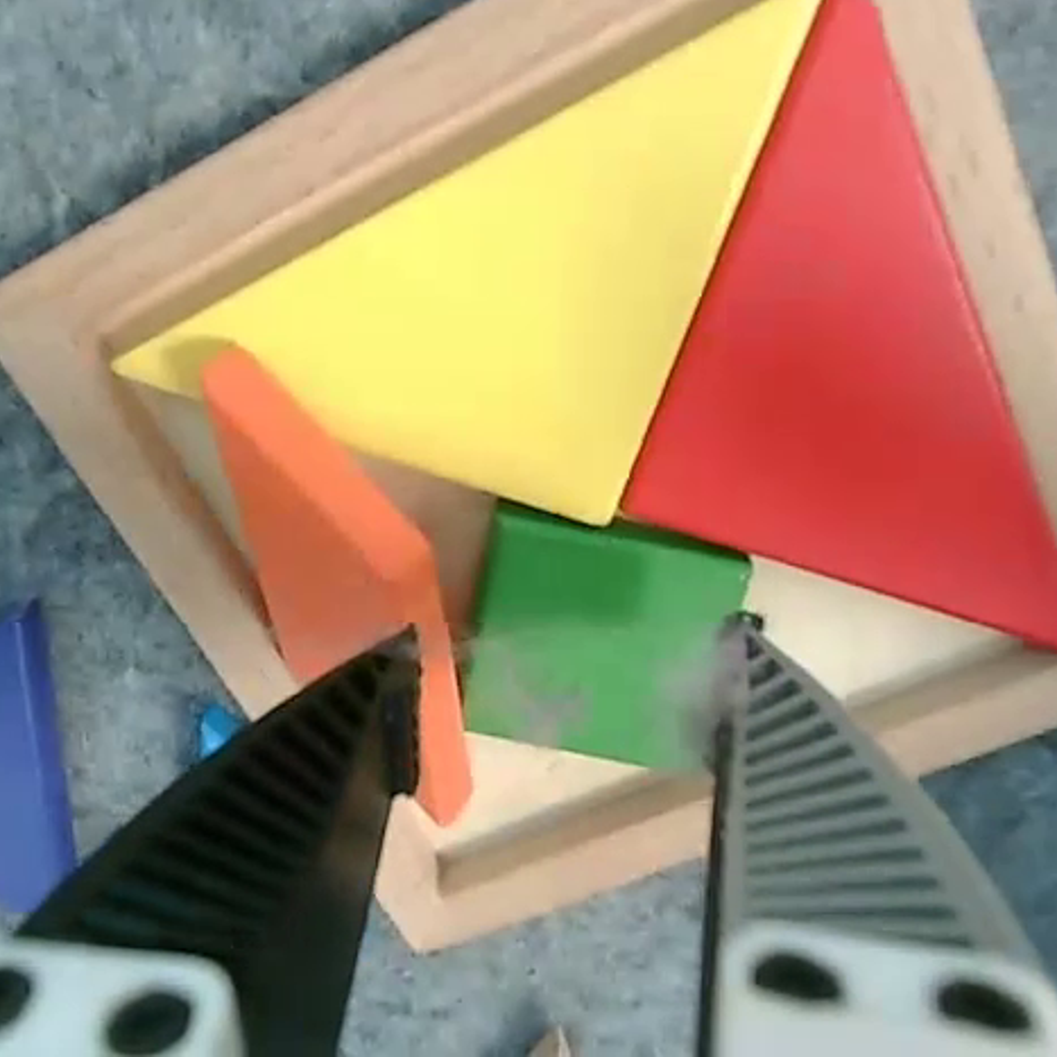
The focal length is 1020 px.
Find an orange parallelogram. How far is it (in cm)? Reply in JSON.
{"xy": [324, 548], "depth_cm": 12.0}
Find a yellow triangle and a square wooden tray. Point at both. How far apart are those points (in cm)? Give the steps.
Yellow triangle: pixel (517, 288), depth ≈ 12.5 cm
Square wooden tray: pixel (66, 345), depth ≈ 13.2 cm
Difference across the image ≈ 5.8 cm
Depth difference = 13.2 - 12.5 = 0.7 cm
Total distance = √(difference across the image² + depth difference²) = √(5.8² + 0.7²) = 5.8 cm
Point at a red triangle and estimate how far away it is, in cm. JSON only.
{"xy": [856, 379], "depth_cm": 12.6}
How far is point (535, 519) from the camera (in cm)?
13.6
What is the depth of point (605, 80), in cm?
11.8
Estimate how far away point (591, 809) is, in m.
0.162
